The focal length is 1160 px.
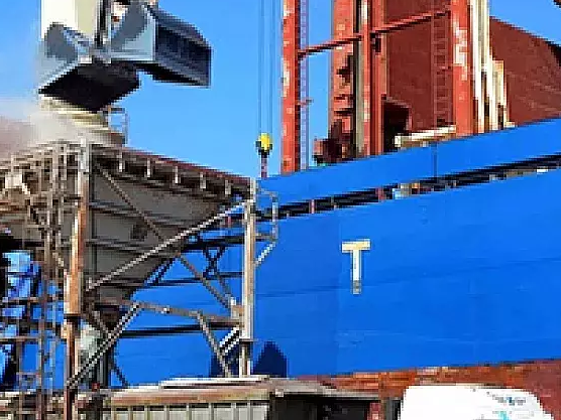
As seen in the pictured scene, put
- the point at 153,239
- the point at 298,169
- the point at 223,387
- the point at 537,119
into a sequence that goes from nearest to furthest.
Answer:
the point at 223,387 → the point at 153,239 → the point at 298,169 → the point at 537,119

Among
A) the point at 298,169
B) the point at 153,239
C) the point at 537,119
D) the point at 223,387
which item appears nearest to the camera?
the point at 223,387

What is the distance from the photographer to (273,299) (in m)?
26.1

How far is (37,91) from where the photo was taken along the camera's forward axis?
24234 millimetres

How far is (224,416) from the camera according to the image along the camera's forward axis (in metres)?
19.0

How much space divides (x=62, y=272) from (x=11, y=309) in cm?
1128

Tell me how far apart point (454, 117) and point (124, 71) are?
856 cm

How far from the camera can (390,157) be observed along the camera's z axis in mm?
24668

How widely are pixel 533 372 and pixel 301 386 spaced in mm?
5075

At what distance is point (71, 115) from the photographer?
30019 mm

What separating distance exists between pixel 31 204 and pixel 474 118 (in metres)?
11.0

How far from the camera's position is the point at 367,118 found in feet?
100

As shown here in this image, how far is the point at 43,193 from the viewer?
896 inches

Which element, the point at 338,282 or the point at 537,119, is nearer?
the point at 338,282

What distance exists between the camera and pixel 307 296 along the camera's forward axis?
25382 mm

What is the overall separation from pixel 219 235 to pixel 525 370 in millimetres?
8347

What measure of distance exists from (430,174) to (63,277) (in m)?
7.70

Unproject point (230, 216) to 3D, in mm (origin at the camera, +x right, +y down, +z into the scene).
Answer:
(-1178, 143, 27181)

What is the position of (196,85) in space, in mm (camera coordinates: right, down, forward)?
(-1889, -2803, 25946)

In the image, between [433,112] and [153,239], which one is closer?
[153,239]

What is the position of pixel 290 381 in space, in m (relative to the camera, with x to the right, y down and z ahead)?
(0.13, 2.76, 18.89)

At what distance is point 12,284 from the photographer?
31.3 m

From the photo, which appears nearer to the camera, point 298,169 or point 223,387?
point 223,387
